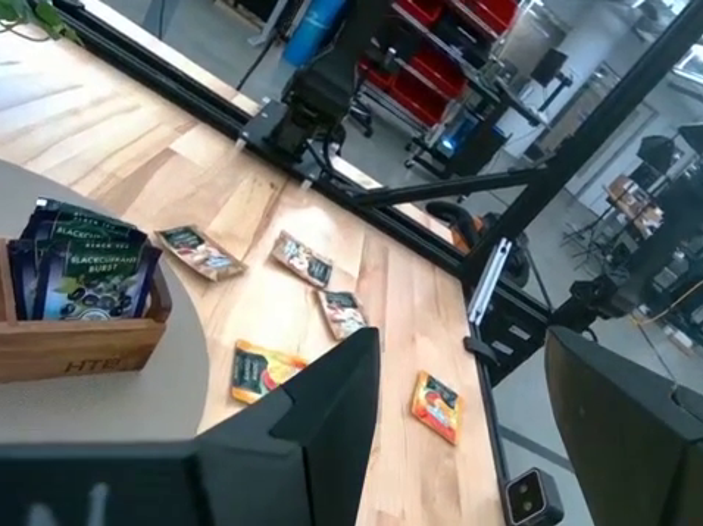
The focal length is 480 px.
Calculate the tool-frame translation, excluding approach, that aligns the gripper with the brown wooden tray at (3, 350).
24.7 centimeters left and 7.9 centimeters down

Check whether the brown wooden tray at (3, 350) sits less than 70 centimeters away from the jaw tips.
yes

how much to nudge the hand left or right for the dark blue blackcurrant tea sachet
21.7 centimeters left

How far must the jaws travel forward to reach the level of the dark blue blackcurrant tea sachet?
17.6 centimeters

